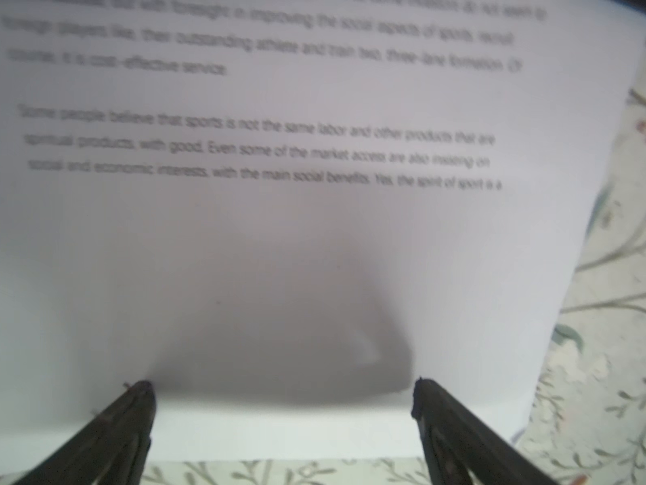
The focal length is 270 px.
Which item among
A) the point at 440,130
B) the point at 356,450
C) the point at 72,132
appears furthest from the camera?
the point at 356,450

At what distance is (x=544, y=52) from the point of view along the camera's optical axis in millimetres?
86

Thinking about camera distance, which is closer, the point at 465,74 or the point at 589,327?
the point at 465,74

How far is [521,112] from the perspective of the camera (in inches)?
3.54

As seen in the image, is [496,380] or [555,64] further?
[496,380]

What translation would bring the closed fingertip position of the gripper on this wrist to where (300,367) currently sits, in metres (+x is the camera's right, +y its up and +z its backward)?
(0.005, 0.008, -0.004)

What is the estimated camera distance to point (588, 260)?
11.0 centimetres

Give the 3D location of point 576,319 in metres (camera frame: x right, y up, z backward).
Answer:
(0.095, -0.027, -0.117)

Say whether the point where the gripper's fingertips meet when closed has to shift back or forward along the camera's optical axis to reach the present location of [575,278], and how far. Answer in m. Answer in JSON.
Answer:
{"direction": "forward", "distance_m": 0.018}

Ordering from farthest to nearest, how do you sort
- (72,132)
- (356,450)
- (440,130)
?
(356,450)
(440,130)
(72,132)

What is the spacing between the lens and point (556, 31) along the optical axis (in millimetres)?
85

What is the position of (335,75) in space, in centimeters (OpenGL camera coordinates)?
(0.3, 4.3, -7.5)

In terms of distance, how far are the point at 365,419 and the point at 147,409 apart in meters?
0.08

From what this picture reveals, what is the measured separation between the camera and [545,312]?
0.370ft

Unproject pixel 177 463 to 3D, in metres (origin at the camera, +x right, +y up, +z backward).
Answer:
(-0.056, -0.080, -0.098)

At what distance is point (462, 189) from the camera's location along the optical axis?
92 millimetres

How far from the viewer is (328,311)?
9.4 centimetres

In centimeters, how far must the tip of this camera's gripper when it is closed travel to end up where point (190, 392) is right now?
3.4

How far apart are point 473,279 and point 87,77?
130 mm

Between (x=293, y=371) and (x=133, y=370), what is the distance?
0.06 meters

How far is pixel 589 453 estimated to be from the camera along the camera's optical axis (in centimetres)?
14.0

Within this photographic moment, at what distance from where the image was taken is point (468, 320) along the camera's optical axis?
107 millimetres

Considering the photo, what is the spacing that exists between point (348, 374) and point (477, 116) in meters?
0.09

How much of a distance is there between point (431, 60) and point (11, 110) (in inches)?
4.45

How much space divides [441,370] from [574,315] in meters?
0.05

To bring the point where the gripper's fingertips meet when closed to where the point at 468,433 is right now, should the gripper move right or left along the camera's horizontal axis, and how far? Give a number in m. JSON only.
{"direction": "right", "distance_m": 0.051}
